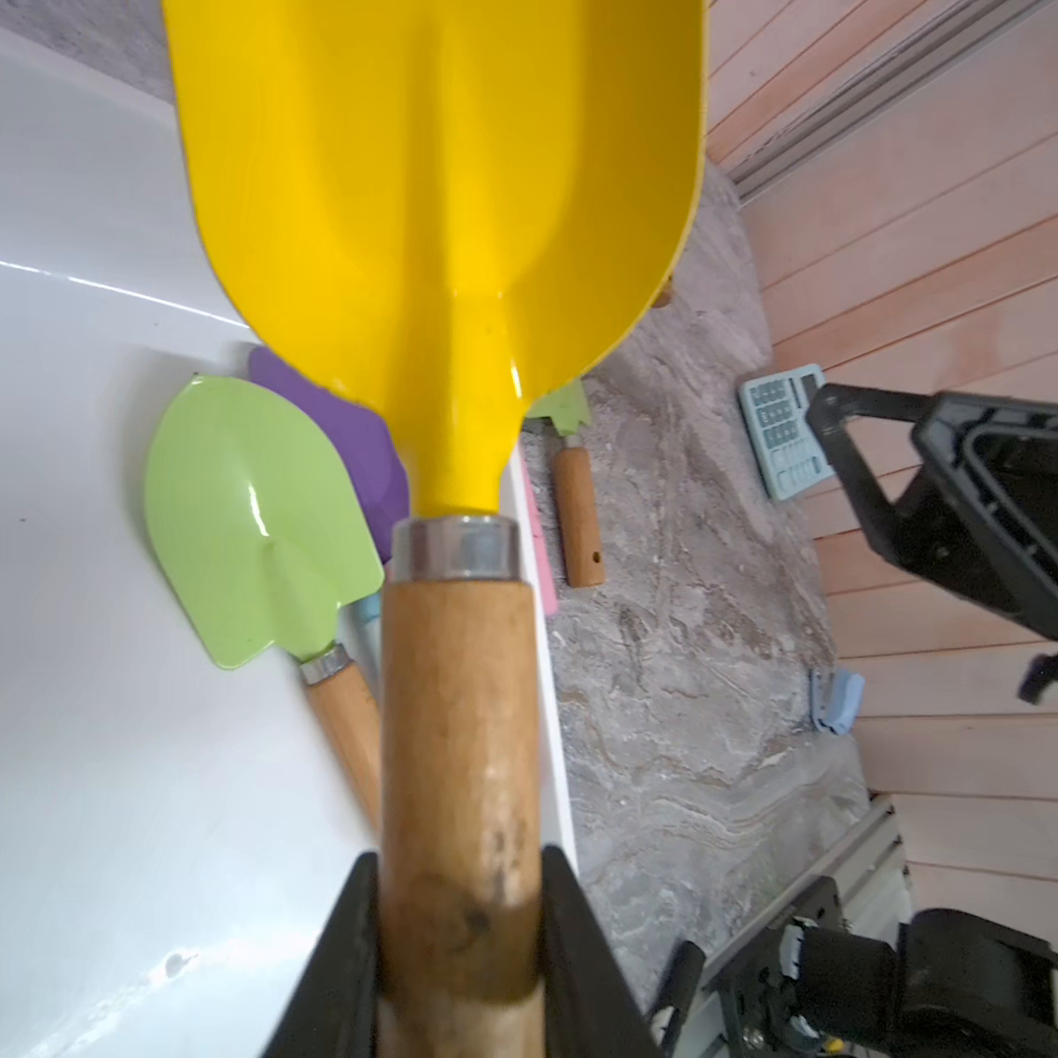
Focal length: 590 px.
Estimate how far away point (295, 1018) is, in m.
0.064
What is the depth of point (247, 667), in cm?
22.4
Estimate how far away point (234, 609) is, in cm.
21.8
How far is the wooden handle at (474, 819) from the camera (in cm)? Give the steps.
Real span ~ 1.9 cm
Edges: (384, 819), (539, 819)
Span in pixels = 539 - 384 = 155 px
Depth = focal length * real span / span in pixels = 590 * 1.9 / 155 = 7.2 cm
